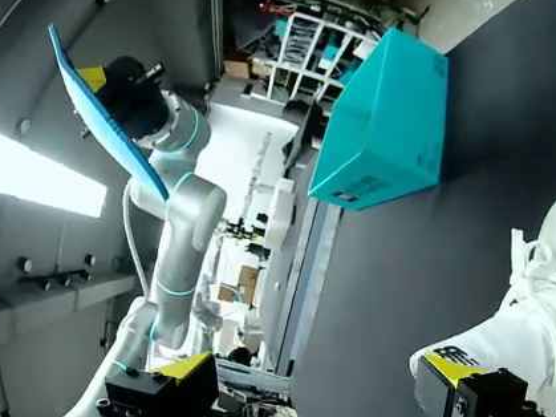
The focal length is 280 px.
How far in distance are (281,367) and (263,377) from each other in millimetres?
972

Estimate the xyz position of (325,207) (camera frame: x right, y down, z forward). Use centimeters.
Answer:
(22.0, -0.5, 128.4)

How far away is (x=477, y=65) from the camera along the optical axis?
0.342m

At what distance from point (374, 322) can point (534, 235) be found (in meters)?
0.339

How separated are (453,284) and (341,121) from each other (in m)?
0.593

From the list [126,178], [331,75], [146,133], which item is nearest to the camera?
[146,133]

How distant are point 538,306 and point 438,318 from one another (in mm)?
225

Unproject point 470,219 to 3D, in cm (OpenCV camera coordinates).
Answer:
(24.5, 0.6, 29.8)

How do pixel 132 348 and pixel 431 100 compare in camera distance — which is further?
pixel 132 348

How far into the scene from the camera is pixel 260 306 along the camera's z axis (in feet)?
8.246

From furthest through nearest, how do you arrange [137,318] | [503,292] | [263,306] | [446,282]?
[263,306] > [137,318] > [446,282] > [503,292]

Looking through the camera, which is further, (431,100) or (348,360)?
(348,360)

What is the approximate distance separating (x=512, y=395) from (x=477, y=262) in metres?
0.276

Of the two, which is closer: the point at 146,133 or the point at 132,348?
the point at 146,133

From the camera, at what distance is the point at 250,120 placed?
196.10 inches

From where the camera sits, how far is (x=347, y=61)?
357.0 centimetres

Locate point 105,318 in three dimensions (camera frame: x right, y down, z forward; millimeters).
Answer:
(-3355, 1853, 4261)

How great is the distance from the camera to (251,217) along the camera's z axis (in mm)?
4344

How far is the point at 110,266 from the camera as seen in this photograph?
4.233 metres

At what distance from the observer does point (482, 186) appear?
0.289 meters

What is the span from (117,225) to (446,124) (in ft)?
16.359

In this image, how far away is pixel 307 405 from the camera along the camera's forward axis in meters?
0.645

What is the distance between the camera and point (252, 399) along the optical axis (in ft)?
6.519
